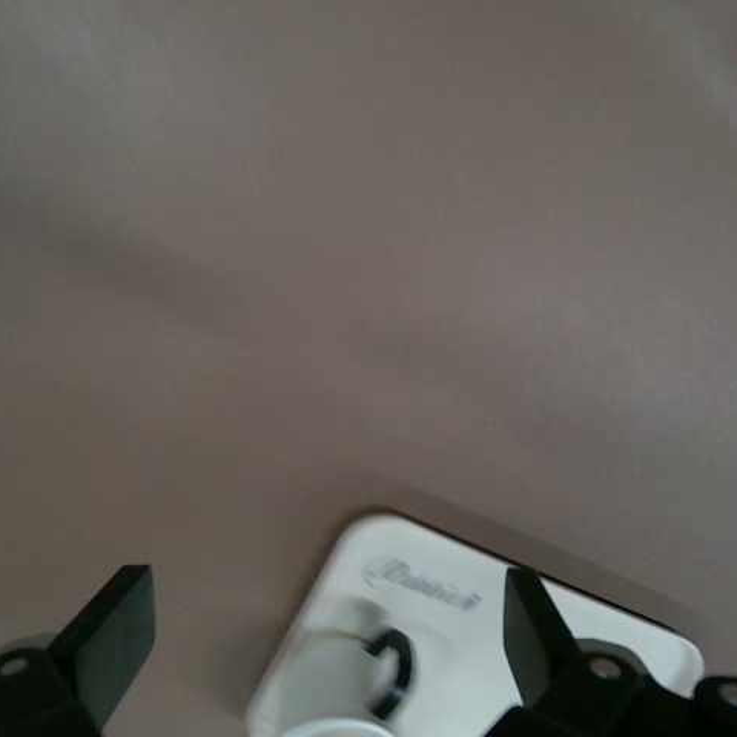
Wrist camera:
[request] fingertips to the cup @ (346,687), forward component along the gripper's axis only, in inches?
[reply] Still 8.2in.
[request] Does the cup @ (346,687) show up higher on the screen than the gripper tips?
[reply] No.
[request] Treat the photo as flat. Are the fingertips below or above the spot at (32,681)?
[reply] In the photo, the fingertips are above the spot at (32,681).
